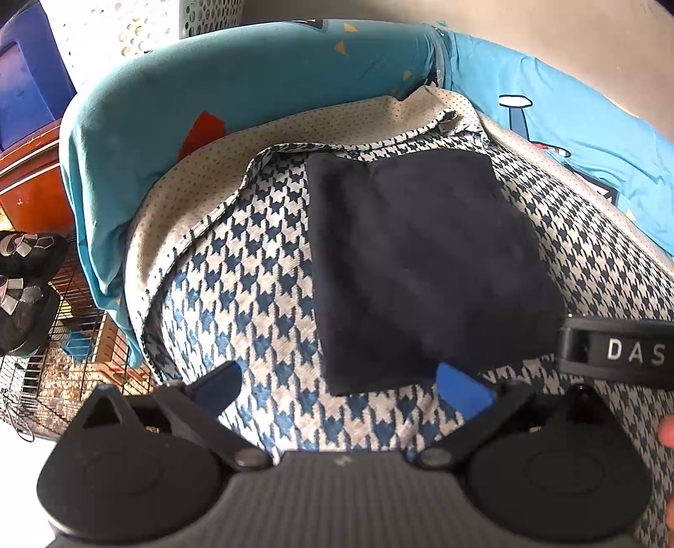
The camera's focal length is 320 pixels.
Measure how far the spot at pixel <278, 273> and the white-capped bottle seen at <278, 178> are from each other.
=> No white-capped bottle in view, so I can't say.
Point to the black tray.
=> I can't find the black tray in this picture.
In this picture, how far from the camera is the spot at pixel <152, 63>?
=> Approximately 175 mm.
